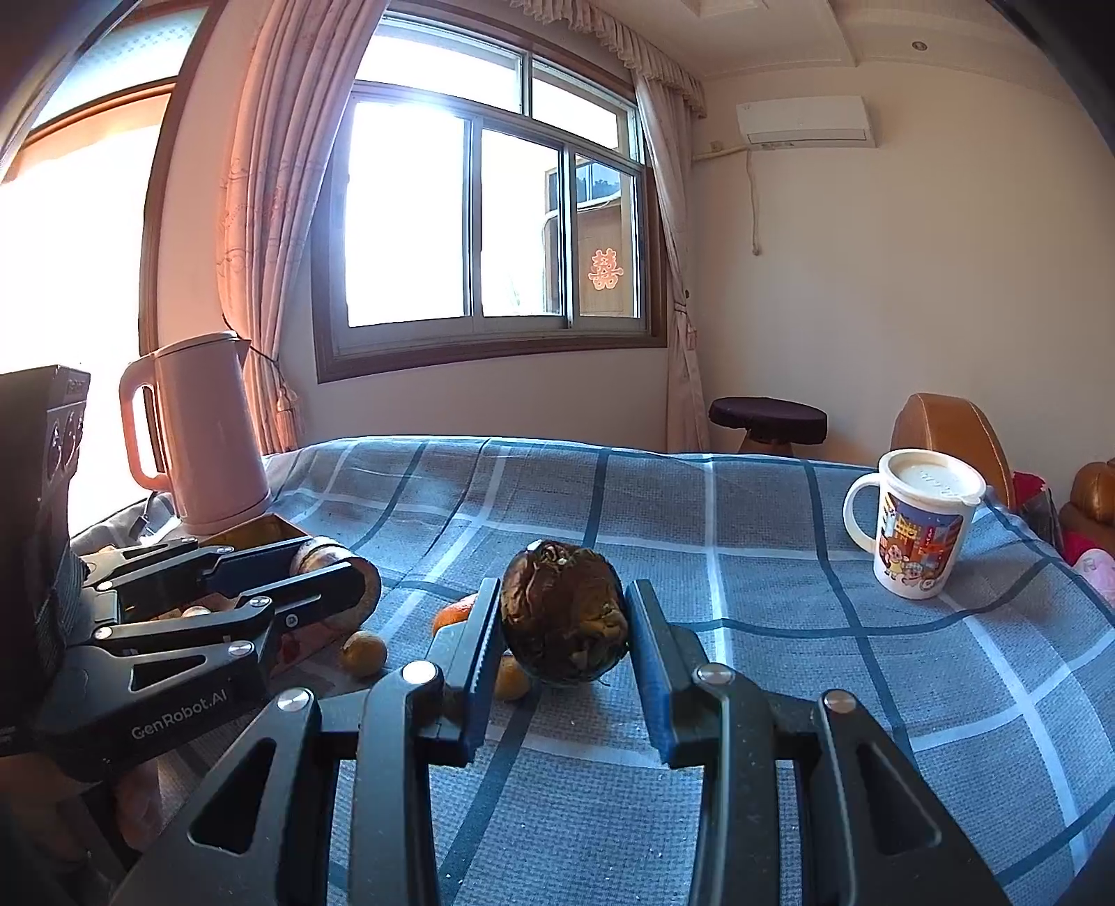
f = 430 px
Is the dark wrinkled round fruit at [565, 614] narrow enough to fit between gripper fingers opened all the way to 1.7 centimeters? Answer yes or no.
no

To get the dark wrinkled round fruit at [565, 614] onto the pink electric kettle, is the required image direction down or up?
up

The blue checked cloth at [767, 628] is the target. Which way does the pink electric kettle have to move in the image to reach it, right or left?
right

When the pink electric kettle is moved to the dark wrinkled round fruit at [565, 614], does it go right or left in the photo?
right

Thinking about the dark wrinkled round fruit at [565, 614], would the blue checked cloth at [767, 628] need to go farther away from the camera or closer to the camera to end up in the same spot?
closer

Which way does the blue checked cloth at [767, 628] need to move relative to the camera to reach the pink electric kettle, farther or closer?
farther

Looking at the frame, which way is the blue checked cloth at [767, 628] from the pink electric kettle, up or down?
down

